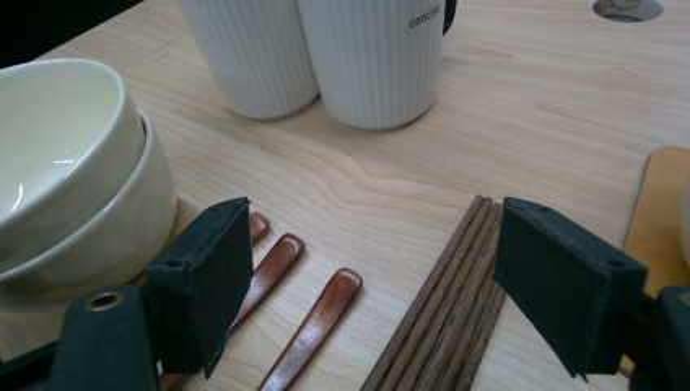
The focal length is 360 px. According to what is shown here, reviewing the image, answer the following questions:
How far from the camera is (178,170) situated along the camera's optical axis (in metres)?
0.253

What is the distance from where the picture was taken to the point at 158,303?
0.065 metres

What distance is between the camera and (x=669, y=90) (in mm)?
231

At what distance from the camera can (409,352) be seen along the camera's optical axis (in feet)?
0.490

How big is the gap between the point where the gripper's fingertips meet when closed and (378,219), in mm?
89

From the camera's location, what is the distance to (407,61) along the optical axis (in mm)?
203

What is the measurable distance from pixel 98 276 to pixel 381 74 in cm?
17.9

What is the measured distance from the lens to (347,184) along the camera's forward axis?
0.220 meters

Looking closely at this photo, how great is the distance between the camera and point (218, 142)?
10.45 inches

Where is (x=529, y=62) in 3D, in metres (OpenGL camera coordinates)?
(0.143, 0.102, -0.271)

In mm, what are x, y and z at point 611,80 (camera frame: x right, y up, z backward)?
(187, 80, -245)

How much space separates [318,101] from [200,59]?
158 millimetres

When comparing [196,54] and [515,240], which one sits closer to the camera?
[515,240]

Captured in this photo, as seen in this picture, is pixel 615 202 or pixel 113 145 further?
pixel 615 202

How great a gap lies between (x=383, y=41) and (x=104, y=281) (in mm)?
185

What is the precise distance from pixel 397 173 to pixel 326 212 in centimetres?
5.1

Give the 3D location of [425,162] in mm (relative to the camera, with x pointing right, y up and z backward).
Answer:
(51, 21, -222)

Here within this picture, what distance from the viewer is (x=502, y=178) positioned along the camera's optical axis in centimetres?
20.5

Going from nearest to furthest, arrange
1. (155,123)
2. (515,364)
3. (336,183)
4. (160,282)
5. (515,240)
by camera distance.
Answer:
(160,282) < (515,240) < (515,364) < (336,183) < (155,123)

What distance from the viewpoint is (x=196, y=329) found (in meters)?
0.066

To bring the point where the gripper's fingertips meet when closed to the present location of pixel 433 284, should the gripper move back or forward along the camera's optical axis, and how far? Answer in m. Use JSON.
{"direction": "forward", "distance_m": 0.055}

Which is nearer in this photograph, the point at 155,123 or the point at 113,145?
the point at 113,145

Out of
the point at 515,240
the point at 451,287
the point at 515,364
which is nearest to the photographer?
the point at 515,240

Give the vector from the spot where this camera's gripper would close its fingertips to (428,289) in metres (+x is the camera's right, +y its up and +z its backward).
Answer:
(0.031, -0.038, -0.054)

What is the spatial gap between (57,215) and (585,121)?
0.283 m

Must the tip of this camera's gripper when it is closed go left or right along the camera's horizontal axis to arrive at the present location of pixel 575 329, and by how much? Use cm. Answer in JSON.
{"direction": "right", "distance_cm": 3.8}

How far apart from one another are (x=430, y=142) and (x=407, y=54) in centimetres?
5.9
